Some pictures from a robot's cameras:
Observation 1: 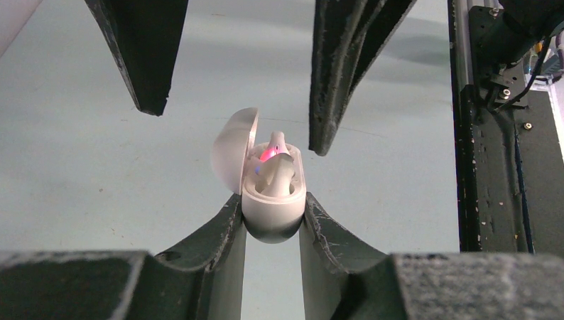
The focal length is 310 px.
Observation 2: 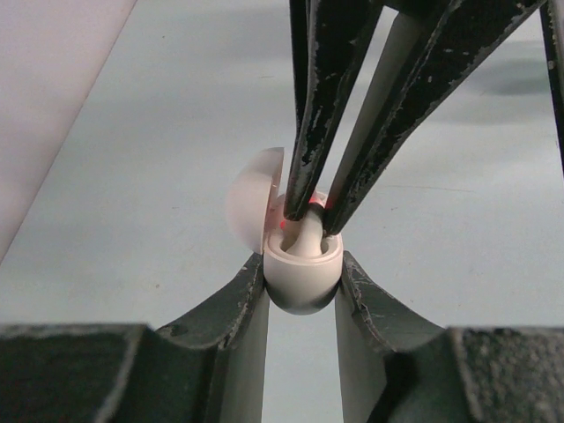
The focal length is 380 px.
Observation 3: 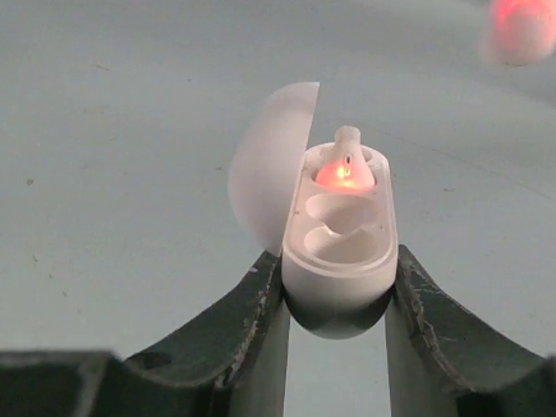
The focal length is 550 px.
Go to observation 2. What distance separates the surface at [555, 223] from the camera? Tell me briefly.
Roughly 14.9 inches.
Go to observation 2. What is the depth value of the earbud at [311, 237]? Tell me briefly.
It's roughly 4.3 inches from the lens.
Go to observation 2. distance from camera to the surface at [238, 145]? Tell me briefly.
Looks like 21.0 inches.
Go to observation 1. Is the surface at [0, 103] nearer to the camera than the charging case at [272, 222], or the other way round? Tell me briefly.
The charging case at [272, 222] is nearer the lens.
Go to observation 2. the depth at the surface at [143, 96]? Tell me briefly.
About 24.9 inches.
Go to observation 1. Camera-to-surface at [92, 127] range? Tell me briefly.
16.8 inches or so.
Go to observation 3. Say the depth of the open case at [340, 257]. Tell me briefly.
4.5 inches or so.
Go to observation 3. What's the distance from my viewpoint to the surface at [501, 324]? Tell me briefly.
Roughly 14.1 inches from the viewpoint.
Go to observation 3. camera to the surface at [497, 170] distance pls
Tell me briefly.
16.1 inches or so.
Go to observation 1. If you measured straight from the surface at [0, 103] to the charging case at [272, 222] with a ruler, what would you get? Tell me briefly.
Straight line: 21.3 inches.
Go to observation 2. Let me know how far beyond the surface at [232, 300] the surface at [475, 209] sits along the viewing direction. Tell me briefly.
12.3 inches.
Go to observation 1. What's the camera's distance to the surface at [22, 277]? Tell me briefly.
The surface at [22, 277] sits about 1.3 inches away.
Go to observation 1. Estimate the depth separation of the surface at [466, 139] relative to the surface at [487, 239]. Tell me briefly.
About 2.4 inches further away.
